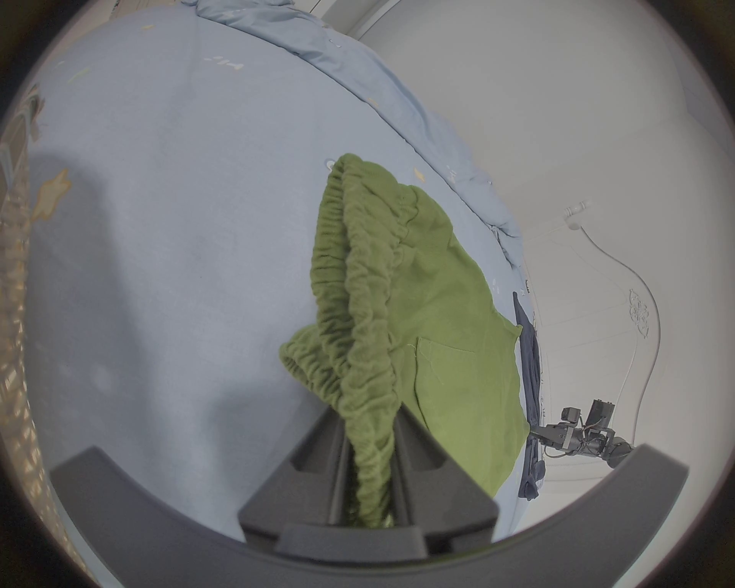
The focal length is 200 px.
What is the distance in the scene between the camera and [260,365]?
0.087 meters

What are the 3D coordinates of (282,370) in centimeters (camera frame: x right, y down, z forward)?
(-4.4, 3.9, 9.3)

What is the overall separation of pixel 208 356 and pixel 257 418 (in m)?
0.037

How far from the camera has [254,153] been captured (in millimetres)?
114

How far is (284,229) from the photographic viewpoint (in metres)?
0.117

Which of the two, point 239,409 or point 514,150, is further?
point 514,150

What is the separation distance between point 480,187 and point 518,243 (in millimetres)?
393

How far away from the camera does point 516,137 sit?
93.2 cm

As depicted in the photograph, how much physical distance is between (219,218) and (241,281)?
0.130ft

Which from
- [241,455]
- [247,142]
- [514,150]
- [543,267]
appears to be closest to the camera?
[241,455]

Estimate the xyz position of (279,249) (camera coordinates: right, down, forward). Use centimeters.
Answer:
(-5.3, -2.7, 11.1)

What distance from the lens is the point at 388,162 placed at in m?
0.244

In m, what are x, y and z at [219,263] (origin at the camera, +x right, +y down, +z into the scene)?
(-0.076, -0.016, 0.086)

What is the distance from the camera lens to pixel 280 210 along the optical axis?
118 millimetres

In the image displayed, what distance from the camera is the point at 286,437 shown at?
8.2 cm

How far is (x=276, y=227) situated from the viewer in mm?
113

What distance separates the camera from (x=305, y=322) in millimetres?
109

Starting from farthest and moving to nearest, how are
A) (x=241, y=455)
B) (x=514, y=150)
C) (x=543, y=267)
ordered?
1. (x=514, y=150)
2. (x=543, y=267)
3. (x=241, y=455)

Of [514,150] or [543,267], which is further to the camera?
[514,150]

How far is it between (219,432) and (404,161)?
0.381 metres

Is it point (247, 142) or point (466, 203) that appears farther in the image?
point (466, 203)

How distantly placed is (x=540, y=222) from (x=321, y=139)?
1.443 metres
